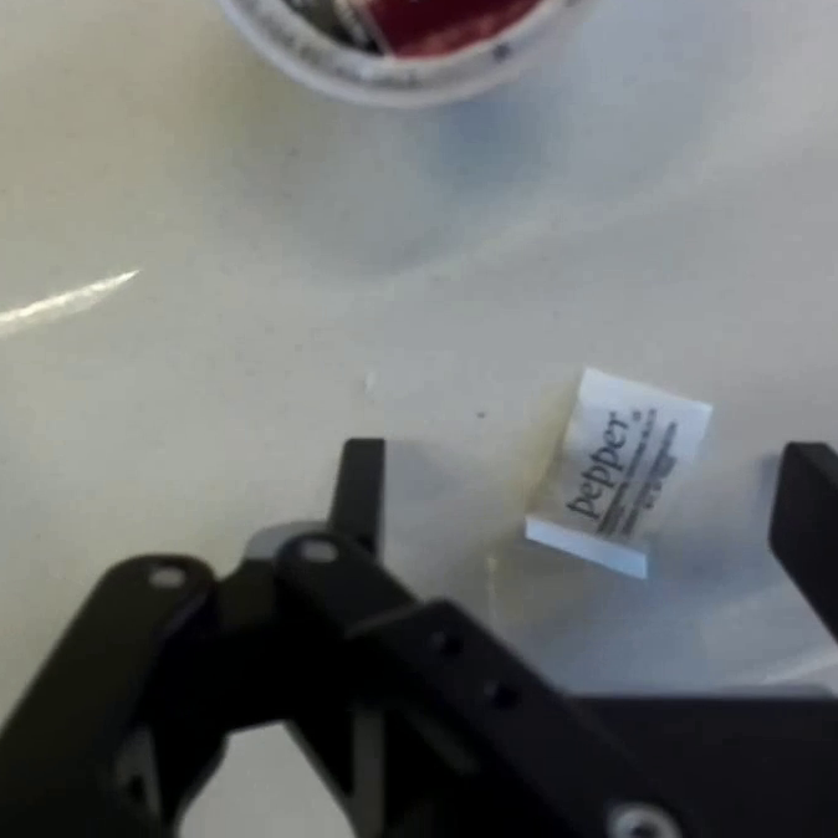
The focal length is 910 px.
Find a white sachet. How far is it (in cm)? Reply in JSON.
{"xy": [623, 471], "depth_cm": 17.2}
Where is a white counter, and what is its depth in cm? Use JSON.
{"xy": [45, 502], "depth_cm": 17.5}
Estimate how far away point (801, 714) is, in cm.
9.4
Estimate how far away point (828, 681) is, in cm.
19.0
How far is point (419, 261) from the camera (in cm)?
15.8
